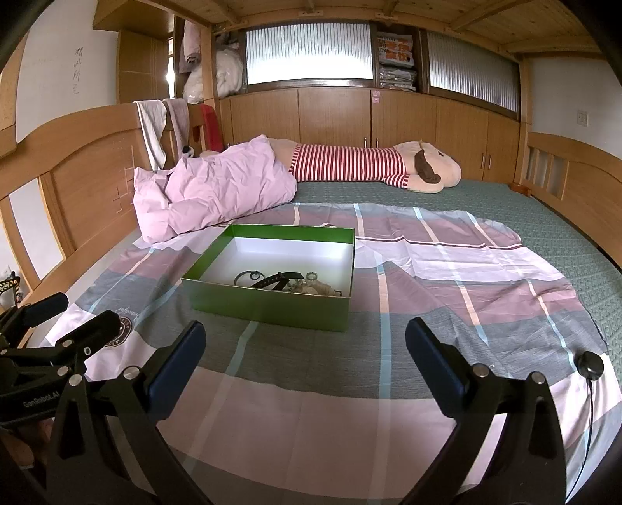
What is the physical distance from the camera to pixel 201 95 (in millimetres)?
1035

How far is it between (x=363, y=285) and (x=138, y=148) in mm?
836

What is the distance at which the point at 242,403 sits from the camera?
25.0 cm

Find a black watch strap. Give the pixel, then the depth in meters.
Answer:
(278, 280), 0.405 meters

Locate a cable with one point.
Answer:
(590, 365)

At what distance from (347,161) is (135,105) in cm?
91.1

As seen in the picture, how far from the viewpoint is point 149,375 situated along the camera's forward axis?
0.204 ft

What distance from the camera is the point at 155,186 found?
63.4 cm

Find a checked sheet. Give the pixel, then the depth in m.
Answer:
[331,408], 0.243 m

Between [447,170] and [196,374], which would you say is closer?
[196,374]

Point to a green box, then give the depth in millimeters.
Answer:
(268, 305), 343 millimeters

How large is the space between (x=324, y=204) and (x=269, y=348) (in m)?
0.564

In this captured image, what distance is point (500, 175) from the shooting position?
3.681 feet

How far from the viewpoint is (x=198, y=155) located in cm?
103.4

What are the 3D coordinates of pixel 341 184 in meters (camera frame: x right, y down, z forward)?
(0.149, -0.302, 1.017)

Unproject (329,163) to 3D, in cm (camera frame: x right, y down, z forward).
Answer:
(9.8, -40.2, 102.4)

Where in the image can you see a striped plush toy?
(373, 164)

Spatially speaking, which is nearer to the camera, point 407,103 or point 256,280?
point 256,280

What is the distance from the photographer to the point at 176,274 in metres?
0.484

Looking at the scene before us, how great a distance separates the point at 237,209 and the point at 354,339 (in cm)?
53.1

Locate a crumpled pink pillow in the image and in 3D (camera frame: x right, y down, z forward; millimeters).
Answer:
(214, 190), at (-282, -191, 671)

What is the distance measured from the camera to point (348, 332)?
34.8cm

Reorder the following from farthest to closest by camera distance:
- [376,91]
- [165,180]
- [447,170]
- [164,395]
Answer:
[376,91] → [447,170] → [165,180] → [164,395]
